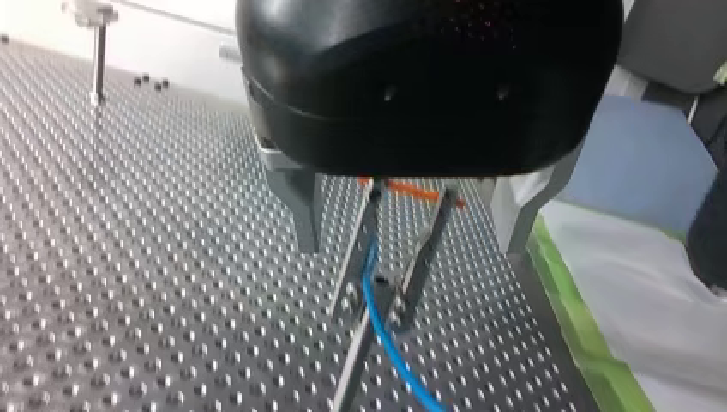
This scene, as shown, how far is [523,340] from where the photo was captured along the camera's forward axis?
0.424 meters

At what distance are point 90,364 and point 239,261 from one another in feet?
0.471

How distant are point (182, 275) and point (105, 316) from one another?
0.218 feet

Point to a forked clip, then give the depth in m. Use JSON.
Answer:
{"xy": [426, 253], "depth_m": 0.191}

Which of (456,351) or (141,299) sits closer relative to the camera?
(141,299)

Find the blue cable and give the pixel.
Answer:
(384, 337)

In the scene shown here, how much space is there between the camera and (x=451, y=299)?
1.478 ft

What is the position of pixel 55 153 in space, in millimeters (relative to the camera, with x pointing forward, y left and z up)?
(493, 296, 65)

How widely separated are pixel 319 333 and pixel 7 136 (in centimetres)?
37.8

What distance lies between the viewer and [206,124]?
2.253ft

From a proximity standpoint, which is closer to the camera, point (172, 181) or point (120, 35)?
point (172, 181)

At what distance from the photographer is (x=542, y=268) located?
562 mm

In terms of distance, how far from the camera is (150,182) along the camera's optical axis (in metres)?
0.492

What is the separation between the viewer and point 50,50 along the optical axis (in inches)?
30.94

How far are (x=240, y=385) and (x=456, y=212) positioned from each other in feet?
1.334

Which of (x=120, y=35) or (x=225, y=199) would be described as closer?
(x=225, y=199)

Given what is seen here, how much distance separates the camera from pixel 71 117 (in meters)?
0.583

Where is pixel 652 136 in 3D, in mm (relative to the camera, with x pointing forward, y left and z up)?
(1127, -609, 185)

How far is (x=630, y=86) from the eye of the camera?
132.0cm
